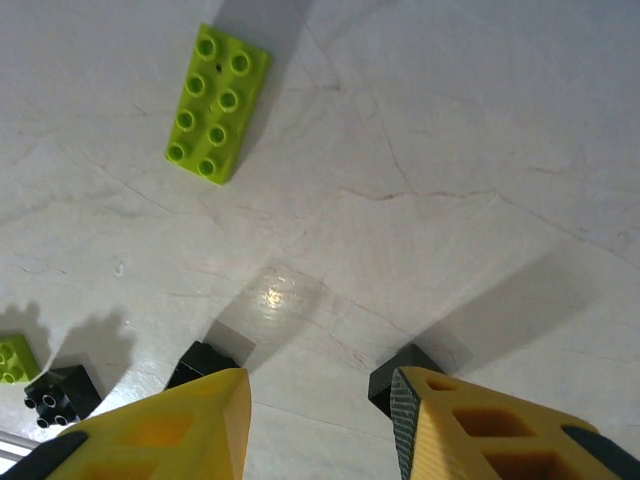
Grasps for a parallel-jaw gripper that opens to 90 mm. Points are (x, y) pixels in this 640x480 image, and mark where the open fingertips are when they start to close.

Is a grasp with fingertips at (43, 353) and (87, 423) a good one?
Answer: Yes

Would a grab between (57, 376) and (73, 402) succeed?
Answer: No

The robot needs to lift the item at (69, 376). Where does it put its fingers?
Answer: [[45, 340], [90, 434]]

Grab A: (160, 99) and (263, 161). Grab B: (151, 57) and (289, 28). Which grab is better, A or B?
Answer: A

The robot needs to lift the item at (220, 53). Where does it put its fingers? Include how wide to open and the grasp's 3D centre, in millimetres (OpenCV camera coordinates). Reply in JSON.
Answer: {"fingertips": [[166, 85], [270, 134]], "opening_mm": 54, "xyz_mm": [-45, -61, 181]}

